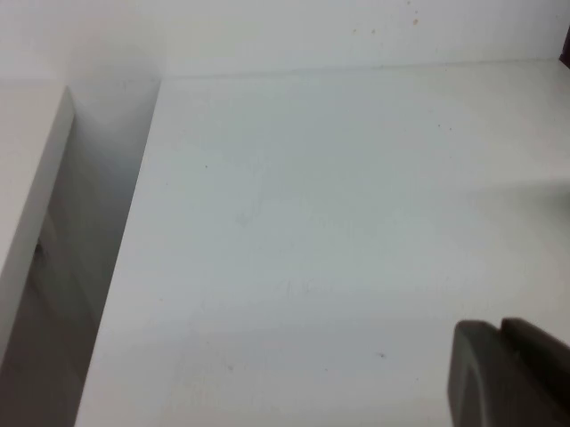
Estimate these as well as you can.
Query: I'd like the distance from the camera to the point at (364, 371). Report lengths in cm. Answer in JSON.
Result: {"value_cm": 29.7}
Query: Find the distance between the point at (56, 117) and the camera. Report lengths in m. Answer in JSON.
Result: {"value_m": 0.540}
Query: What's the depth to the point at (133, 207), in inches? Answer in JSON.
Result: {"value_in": 16.5}
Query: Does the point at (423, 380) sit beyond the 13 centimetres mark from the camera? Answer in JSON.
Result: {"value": true}
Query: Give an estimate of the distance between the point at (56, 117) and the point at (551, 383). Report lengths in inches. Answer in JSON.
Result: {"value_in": 21.3}
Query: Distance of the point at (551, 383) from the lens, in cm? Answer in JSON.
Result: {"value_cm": 8.7}
